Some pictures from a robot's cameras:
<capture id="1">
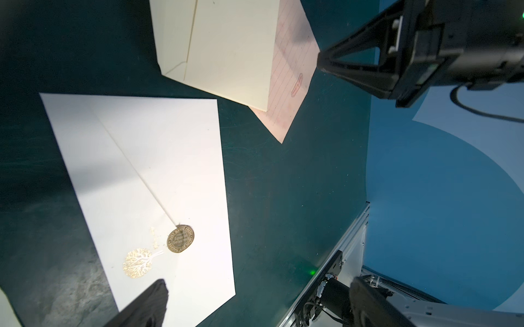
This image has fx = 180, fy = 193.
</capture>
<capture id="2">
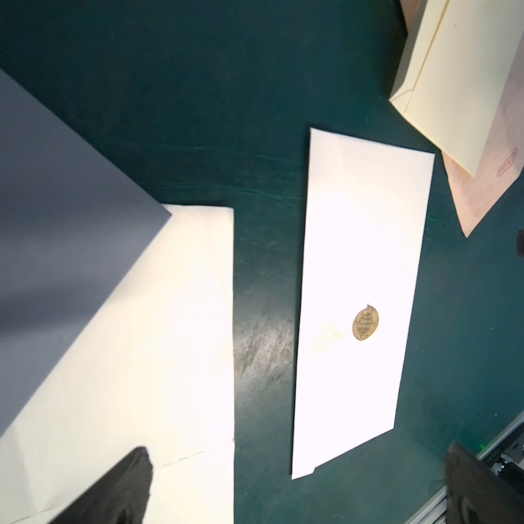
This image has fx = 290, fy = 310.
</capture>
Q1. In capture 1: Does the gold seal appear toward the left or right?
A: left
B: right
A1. A

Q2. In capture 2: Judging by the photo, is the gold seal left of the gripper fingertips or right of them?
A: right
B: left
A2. A

